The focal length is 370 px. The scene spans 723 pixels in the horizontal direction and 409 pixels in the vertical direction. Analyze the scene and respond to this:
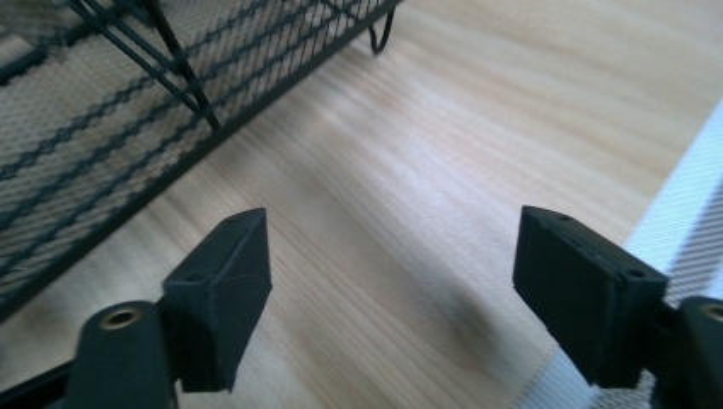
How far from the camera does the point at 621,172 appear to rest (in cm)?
13.8

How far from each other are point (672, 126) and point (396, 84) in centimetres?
11.3

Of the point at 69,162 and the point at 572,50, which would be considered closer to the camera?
the point at 69,162

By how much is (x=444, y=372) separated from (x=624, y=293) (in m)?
0.060

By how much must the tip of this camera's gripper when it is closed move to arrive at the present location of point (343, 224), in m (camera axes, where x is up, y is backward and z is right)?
(0.002, -0.018, -0.015)

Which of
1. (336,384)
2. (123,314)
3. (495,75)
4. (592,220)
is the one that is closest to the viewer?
(123,314)

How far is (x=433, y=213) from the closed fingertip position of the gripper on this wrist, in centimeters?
2.7

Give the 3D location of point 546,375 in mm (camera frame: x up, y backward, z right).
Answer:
(-50, -107, 54)

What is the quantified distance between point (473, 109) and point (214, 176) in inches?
4.23

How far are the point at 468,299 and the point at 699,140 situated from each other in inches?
4.58

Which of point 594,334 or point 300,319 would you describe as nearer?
point 594,334

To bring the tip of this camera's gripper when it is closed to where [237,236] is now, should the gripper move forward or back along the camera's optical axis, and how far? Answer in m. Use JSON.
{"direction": "back", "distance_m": 0.033}

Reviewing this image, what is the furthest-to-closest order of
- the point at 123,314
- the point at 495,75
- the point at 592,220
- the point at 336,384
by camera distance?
1. the point at 495,75
2. the point at 592,220
3. the point at 336,384
4. the point at 123,314

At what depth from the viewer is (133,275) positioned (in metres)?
0.123

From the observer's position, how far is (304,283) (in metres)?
0.121

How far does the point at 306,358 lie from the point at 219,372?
0.159ft

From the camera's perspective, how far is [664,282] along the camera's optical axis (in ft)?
0.203

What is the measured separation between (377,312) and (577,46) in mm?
153

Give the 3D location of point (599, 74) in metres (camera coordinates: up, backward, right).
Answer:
(0.058, -0.162, 0.106)

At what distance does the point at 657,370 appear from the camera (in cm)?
6.3

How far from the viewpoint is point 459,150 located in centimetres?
14.4

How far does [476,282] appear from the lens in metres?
0.120

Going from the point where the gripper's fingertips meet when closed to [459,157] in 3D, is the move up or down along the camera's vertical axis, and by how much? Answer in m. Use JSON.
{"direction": "up", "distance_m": 0.027}

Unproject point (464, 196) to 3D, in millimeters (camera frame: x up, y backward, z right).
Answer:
(3, -135, 38)

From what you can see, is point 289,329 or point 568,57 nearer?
point 289,329

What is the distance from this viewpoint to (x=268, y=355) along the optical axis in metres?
0.111

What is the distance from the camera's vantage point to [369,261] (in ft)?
0.407
